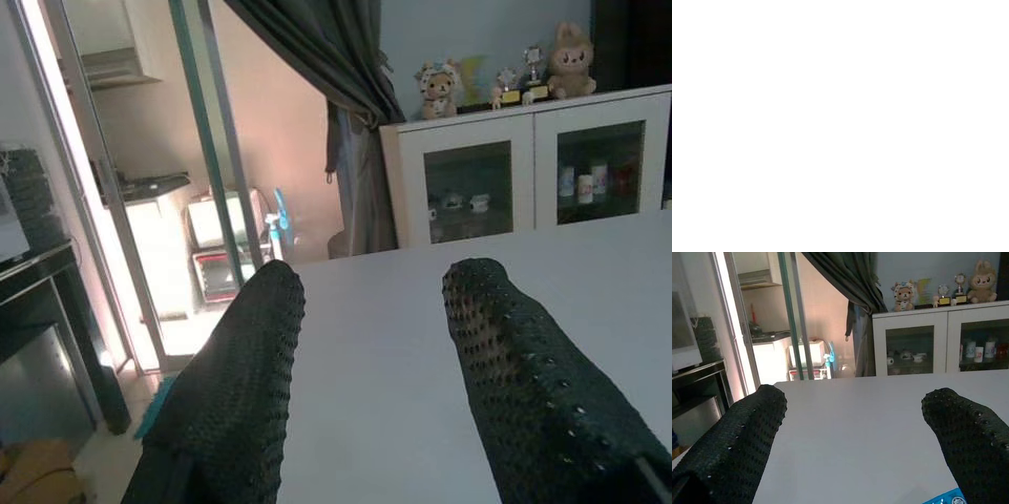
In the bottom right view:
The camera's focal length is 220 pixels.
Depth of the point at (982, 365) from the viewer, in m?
approx. 1.087 meters
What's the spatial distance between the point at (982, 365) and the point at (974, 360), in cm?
approx. 5.0 centimeters
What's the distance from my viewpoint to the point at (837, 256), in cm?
approx. 127.3 centimeters
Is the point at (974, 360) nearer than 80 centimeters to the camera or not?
no
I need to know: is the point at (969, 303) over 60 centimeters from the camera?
yes
